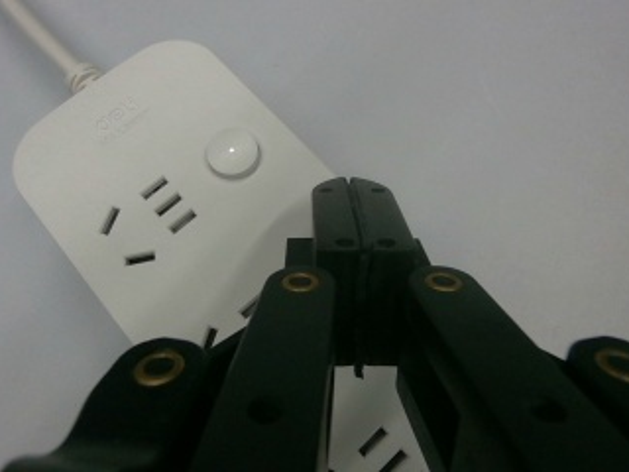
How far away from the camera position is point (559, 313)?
13.5cm

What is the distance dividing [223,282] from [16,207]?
9.1 centimetres

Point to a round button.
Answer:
(232, 154)

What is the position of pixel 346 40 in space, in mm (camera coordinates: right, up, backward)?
(13, 76, -165)

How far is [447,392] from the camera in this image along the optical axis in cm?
6.0

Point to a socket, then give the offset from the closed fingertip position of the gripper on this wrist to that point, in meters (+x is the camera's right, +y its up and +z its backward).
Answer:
[144, 213], offset (-0.051, 0.001, -0.005)

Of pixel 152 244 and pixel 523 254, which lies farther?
pixel 523 254

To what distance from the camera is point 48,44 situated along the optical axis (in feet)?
0.472

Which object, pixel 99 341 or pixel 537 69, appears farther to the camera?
pixel 537 69

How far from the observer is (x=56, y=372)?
13.1cm

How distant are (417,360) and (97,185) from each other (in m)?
0.094

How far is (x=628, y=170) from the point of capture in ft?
0.488

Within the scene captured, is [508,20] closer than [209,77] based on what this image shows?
No

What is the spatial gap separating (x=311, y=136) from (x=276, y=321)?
10.1 centimetres

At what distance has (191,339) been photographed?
0.340 ft

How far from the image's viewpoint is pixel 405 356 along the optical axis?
78mm

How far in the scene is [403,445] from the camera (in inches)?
3.81

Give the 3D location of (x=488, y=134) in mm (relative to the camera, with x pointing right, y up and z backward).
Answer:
(63, 37, -153)

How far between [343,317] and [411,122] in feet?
0.316
